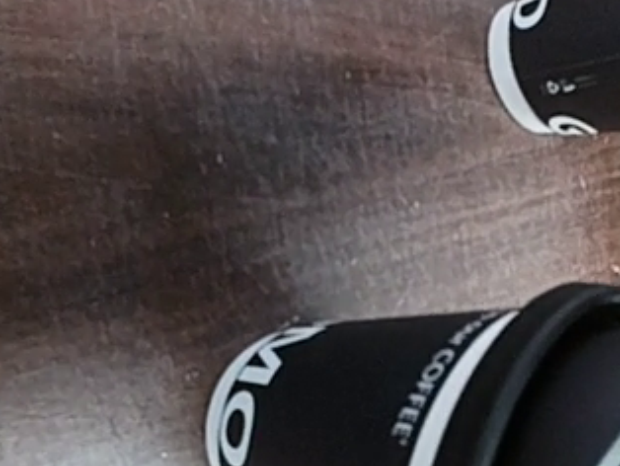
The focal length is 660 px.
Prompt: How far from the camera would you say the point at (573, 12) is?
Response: 222 millimeters

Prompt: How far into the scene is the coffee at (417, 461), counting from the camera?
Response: 104 millimeters

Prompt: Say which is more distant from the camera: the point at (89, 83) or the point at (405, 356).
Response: The point at (89, 83)

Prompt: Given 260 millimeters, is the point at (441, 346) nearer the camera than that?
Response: Yes

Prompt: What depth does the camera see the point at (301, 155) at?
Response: 209 millimeters

